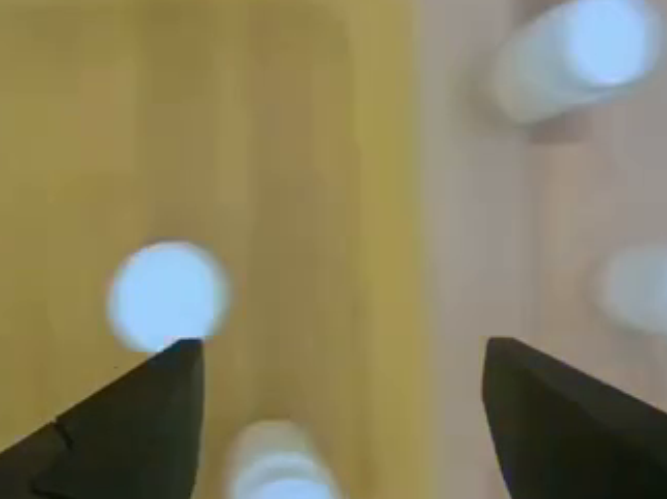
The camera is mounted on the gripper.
1. For a person standing where the camera is and facing the same way, which hand, left or right, is nearer to the white bottle at column 581, row 54?
right
2. Which side of the round white cap at column 614, row 25 is its near side to the gripper, right or left, as the camera sees it?
left
3. If the camera were level and pointing due north, would the white bottle at column 581, row 54 be toward the east or west?
east
4. If this image were rotated 180 degrees, which side of the round white cap at column 614, row 25 would the gripper be on, left or right?
right
